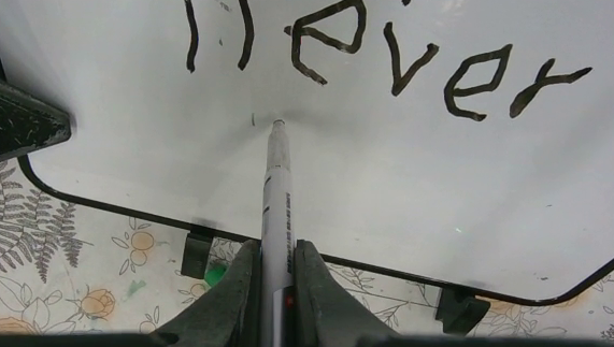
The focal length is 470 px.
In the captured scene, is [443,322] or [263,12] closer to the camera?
[263,12]

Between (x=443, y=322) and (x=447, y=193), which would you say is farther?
(x=443, y=322)

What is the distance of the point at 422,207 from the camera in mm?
218

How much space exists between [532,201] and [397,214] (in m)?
0.059

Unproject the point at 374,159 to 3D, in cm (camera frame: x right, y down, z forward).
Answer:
(2.8, -0.6, 19.9)

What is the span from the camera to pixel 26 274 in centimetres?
25.4

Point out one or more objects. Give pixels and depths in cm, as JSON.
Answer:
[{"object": "board", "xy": [466, 179], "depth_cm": 20.3}, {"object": "marker", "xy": [276, 190], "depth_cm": 15.0}]

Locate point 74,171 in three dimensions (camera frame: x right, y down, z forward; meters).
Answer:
(-0.115, -0.001, 0.223)

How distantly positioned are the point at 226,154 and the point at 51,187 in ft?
0.338

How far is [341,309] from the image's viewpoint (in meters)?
0.088

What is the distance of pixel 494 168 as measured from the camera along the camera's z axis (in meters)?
0.197

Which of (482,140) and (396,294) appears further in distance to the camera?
(396,294)

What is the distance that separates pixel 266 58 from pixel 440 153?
0.080 meters

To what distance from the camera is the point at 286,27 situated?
0.528 ft

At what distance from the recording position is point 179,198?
0.230 meters

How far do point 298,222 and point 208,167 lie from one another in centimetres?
5.4

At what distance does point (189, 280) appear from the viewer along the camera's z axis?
265mm

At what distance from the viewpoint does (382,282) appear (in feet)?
0.912
